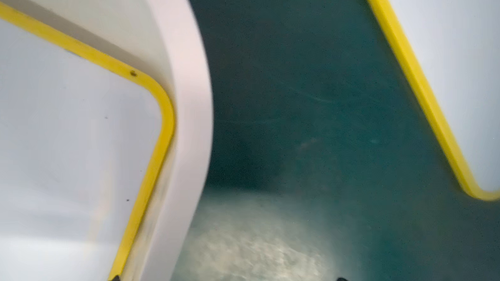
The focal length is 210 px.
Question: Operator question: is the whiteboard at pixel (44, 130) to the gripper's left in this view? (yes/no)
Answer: yes

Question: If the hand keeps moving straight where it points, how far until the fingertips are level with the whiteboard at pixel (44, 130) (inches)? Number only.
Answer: 1.4

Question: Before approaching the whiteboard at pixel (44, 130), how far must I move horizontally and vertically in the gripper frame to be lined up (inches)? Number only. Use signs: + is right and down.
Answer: -3.5, -2.1

